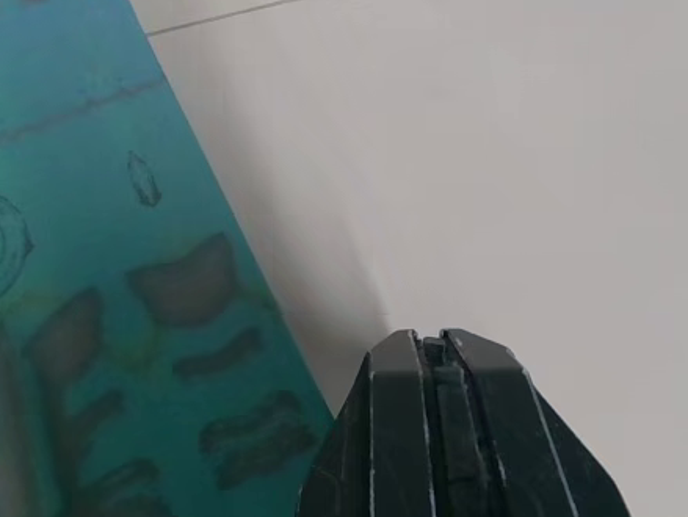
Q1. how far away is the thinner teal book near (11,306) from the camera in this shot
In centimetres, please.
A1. About 10.8 centimetres.

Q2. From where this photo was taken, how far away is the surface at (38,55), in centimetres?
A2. Depth: 14.3 centimetres.

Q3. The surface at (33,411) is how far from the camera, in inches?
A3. 3.9 inches or so.

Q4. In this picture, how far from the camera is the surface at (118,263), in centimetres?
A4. It's roughly 11.5 centimetres from the lens.

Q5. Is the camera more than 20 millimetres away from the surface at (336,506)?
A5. yes

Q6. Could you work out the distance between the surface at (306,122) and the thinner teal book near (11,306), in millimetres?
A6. Close to 92 millimetres.

